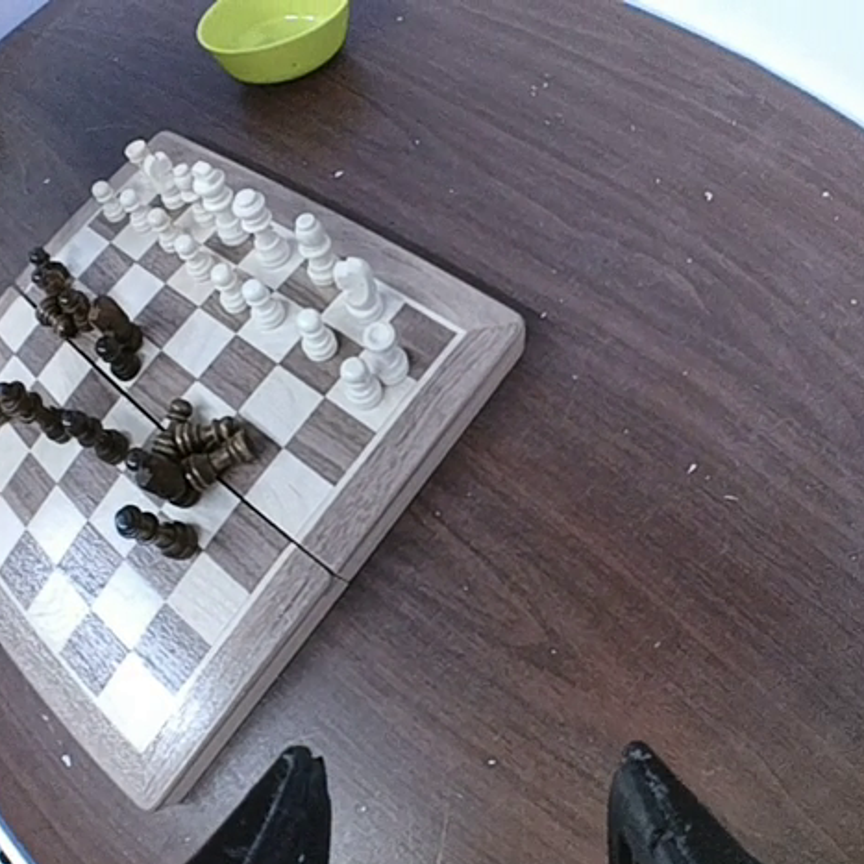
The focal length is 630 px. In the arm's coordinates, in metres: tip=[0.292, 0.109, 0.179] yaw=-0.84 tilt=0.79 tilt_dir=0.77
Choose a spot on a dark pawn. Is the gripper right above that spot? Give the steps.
Dark pawn: at (176, 537)
Where the gripper would land: (483, 716)
Error right in the image ≈ -0.127 m
Error up in the image ≈ 0.072 m
Image right, in the arm's axes = (cos(yaw), sin(yaw)) = (cos(-0.84), sin(-0.84)) = (0.667, -0.745)
Image up, in the arm's axes = (-sin(yaw), cos(yaw)) = (0.745, 0.667)
Move = error right * image right + error up * image up = -0.127 * (0.667, -0.745) + 0.072 * (0.745, 0.667) = (-0.031, 0.143) m
Target = tip + move = (0.292, 0.109) + (-0.031, 0.143) = (0.261, 0.252) m
Length of the move = sqrt((-0.031)^2 + 0.143^2) = 0.146 m
Lined up (within 0.02 m)? 0.146 >= 0.02, so no
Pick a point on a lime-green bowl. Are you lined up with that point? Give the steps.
Lime-green bowl: at (250, 54)
Where the gripper would land: (483, 716)
Error right in the image ≈ -0.138 m
Error up in the image ≈ 0.381 m
Image right, in the arm's axes = (cos(yaw), sin(yaw)) = (cos(-0.84), sin(-0.84)) = (0.667, -0.745)
Image up, in the arm's axes = (-sin(yaw), cos(yaw)) = (0.745, 0.667)
Move = error right * image right + error up * image up = -0.138 * (0.667, -0.745) + 0.381 * (0.745, 0.667) = (0.192, 0.357) m
Target = tip + move = (0.292, 0.109) + (0.192, 0.357) = (0.484, 0.466) m
Length of the move = sqrt(0.192^2 + 0.357^2) = 0.405 m
Lined up (within 0.02 m)? 0.405 >= 0.02, so no
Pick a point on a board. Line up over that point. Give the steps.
Board: at (147, 648)
Where the gripper would land: (483, 716)
Error right in the image ≈ -0.147 m
Error up in the image ≈ 0.025 m
Image right, in the arm's axes = (cos(yaw), sin(yaw)) = (cos(-0.84), sin(-0.84)) = (0.667, -0.745)
Image up, in the arm's axes = (-sin(yaw), cos(yaw)) = (0.745, 0.667)
Move = error right * image right + error up * image up = -0.147 * (0.667, -0.745) + 0.025 * (0.745, 0.667) = (-0.079, 0.126) m
Target = tip + move = (0.292, 0.109) + (-0.079, 0.126) = (0.213, 0.235) m
Length of the move = sqrt((-0.079)^2 + 0.126^2) = 0.149 m
Already lined up (within 0.02 m)? 0.149 >= 0.02, so no
